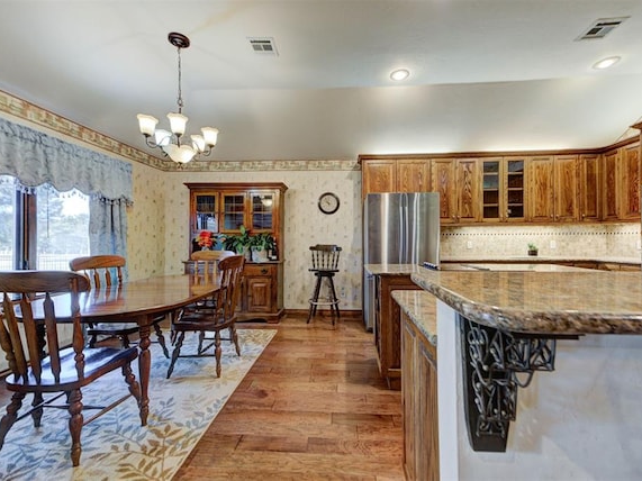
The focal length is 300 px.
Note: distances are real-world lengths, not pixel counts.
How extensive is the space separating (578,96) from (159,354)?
17.3 ft

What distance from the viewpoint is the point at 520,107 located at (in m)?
3.49

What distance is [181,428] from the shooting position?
1.90 m

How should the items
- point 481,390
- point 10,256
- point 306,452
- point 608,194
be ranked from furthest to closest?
point 608,194 → point 10,256 → point 306,452 → point 481,390

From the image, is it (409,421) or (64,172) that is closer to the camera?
(409,421)

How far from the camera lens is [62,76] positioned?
2.70 meters

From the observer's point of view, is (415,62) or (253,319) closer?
(415,62)

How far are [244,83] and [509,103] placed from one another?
296cm

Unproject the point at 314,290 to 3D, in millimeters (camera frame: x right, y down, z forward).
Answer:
(-100, 781, 4729)

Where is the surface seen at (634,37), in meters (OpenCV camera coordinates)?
(2.36, -1.53, 2.24)

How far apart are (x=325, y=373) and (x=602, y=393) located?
2.19m

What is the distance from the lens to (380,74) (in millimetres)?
2776

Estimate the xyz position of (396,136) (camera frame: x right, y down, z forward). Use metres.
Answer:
(1.01, -1.38, 4.01)

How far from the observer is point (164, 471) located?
5.14 ft

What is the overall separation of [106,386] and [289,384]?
4.76ft

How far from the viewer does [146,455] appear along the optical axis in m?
1.68

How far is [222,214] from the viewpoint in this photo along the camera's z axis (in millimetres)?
4523

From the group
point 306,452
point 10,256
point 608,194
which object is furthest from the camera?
point 608,194

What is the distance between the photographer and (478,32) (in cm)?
211

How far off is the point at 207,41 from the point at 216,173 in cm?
272

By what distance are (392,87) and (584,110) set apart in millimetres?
2332

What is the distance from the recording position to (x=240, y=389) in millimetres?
2369

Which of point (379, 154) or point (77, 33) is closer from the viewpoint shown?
point (77, 33)
